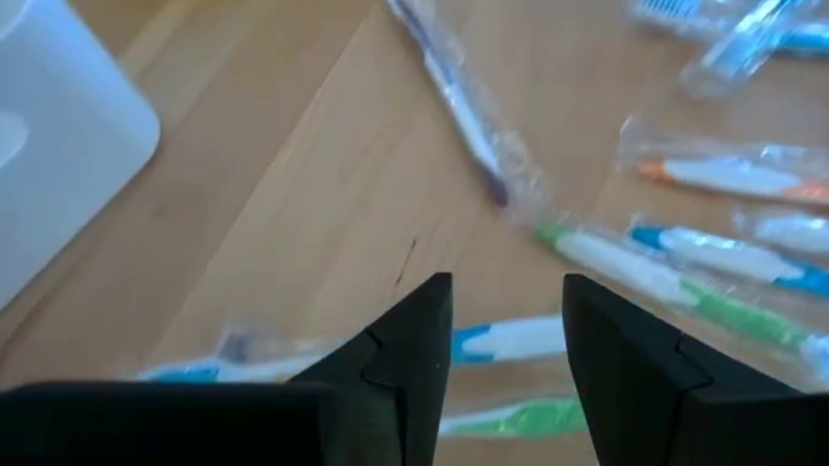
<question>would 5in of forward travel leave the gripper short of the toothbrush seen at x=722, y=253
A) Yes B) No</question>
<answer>B)</answer>
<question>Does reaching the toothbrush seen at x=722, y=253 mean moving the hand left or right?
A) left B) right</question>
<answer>B)</answer>
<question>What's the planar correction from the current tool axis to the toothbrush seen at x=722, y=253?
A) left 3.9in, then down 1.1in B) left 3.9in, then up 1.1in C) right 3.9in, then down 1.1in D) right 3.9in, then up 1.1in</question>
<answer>C)</answer>
